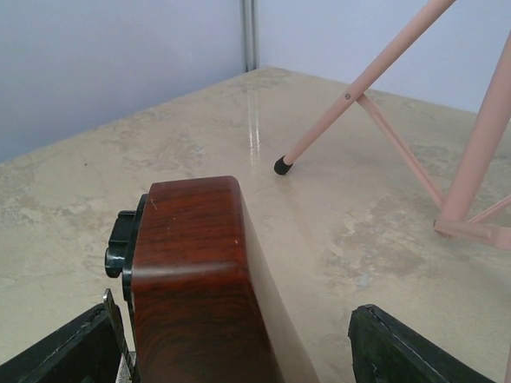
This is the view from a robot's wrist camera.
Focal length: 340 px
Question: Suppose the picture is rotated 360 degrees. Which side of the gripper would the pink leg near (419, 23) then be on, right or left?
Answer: right

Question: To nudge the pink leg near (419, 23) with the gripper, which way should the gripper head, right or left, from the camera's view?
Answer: right

